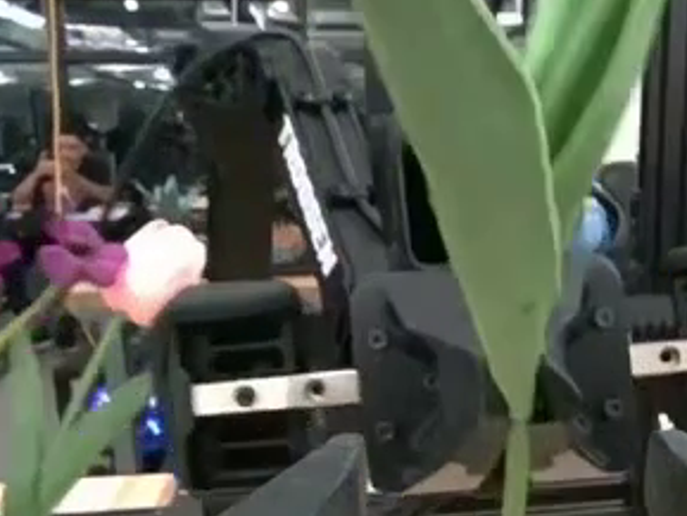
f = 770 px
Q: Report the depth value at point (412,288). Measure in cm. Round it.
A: 21 centimeters
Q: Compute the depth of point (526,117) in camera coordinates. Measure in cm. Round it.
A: 11 centimeters
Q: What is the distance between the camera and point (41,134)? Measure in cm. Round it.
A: 457 centimeters
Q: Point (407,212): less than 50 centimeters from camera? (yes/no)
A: Yes
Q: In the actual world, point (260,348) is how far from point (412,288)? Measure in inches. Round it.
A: 2 inches
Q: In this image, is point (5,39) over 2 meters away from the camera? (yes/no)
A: Yes
